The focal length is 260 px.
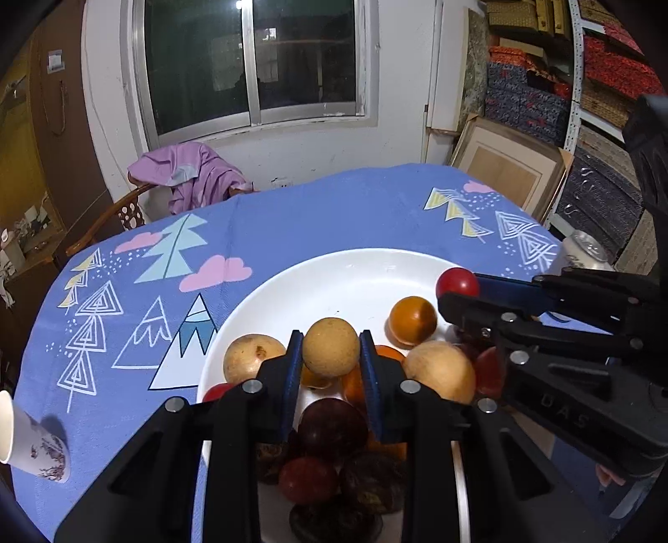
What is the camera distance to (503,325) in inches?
3.42

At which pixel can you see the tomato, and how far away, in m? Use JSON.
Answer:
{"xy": [457, 283], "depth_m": 0.133}

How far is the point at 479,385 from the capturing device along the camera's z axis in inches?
4.72

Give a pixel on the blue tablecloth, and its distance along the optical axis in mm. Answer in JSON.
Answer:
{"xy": [292, 222], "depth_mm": 332}

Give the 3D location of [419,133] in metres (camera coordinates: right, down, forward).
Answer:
(0.484, -0.775, 1.183)

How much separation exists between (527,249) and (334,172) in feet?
3.573

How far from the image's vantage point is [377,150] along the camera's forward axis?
3.955 ft

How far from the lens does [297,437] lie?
0.395 feet

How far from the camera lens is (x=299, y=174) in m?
1.192

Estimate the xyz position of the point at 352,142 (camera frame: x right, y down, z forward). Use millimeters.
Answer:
(108, -655, 1146)

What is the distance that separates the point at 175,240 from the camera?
1.021ft

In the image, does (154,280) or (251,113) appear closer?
(154,280)

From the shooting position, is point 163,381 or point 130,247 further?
point 130,247

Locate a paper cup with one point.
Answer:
(25, 447)

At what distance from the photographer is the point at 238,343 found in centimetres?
15.3

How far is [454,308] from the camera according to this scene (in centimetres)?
12.4

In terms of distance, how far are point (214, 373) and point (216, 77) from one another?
4.254ft

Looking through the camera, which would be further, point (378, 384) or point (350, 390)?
point (350, 390)

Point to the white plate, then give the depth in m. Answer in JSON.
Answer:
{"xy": [334, 280], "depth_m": 0.229}

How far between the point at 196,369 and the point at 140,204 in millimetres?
1193

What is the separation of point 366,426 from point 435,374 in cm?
4.6

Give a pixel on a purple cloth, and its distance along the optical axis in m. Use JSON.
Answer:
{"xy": [192, 176], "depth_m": 0.729}

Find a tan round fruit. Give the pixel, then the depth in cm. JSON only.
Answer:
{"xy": [330, 347], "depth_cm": 10.4}
